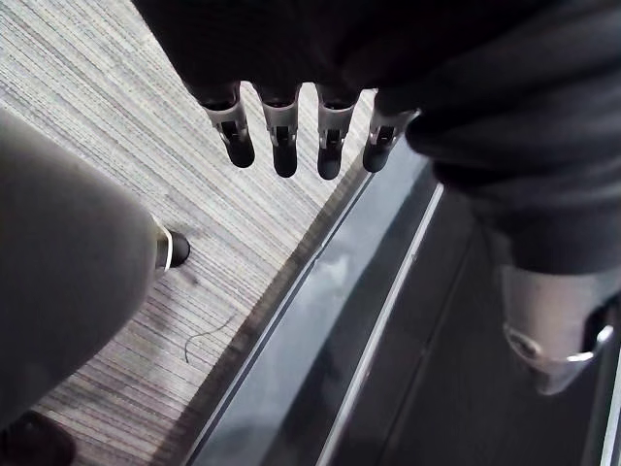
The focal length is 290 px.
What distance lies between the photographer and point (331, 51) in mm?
67

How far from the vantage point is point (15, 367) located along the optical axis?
0.14 metres

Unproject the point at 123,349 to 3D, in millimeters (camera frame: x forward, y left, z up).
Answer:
(481, 318, -175)

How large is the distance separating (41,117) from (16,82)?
60 millimetres

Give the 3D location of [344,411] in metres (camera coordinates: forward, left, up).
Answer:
(0.522, -0.046, -0.298)

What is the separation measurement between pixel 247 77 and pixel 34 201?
0.13 meters

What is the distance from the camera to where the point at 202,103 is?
105mm

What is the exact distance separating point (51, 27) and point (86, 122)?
0.510 ft

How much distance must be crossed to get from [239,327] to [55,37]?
1.869 ft

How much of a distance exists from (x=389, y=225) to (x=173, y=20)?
0.57m

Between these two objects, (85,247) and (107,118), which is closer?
(85,247)

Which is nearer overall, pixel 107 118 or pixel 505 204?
pixel 505 204

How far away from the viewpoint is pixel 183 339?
1.729 feet

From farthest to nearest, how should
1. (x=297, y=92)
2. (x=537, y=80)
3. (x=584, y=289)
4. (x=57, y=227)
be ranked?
(x=57, y=227) > (x=297, y=92) > (x=584, y=289) > (x=537, y=80)

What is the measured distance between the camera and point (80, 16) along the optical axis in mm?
475

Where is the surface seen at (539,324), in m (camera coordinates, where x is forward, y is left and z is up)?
(0.086, -0.064, -0.024)

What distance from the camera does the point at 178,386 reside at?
1.696 ft

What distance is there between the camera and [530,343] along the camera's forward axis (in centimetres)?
9.1

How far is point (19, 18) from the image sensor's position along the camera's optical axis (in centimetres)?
43.4

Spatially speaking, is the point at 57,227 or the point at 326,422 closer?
the point at 57,227

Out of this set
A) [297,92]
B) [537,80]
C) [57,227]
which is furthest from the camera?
[57,227]

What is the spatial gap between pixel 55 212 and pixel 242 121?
110mm

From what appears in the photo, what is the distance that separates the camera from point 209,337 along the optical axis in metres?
0.55
